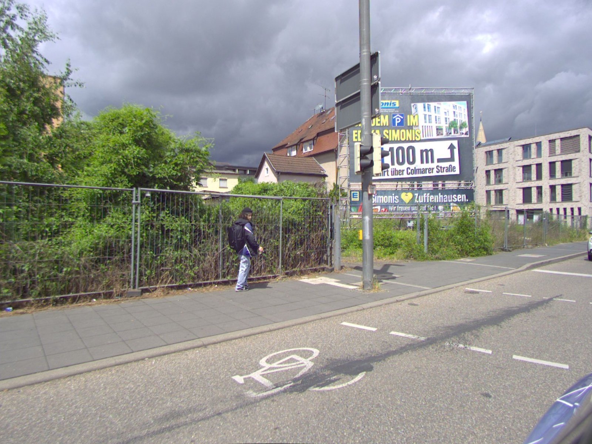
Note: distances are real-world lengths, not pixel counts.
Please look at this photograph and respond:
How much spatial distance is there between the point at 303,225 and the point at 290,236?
1.53ft

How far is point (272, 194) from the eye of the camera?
413 inches

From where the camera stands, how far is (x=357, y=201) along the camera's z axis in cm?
1747

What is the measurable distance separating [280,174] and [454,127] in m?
13.8

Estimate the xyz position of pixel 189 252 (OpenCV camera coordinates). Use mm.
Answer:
(-2255, 611, 7656)

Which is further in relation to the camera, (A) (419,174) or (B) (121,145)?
(A) (419,174)

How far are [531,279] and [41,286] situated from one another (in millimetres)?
10962

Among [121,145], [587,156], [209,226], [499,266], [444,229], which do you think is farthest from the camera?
[587,156]

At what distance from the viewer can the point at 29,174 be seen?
284 inches

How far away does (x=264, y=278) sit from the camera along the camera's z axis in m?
8.66

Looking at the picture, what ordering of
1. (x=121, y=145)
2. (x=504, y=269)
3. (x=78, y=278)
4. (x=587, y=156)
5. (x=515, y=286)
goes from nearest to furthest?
(x=78, y=278)
(x=121, y=145)
(x=515, y=286)
(x=504, y=269)
(x=587, y=156)

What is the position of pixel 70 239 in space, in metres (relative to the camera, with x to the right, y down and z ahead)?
(-3.80, 0.29, 5.98)

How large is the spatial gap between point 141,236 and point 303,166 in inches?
951

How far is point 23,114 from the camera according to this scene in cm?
727

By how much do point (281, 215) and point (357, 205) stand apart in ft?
29.8

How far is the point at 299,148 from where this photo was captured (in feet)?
140

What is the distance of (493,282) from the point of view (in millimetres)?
9042

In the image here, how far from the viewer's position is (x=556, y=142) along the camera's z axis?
5707 centimetres

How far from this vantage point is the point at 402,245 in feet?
46.5

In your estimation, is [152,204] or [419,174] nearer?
[152,204]

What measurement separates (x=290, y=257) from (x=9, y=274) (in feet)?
19.0

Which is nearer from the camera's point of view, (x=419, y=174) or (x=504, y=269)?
(x=504, y=269)

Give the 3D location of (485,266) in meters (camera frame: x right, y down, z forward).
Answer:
(5.70, 1.30, 11.49)
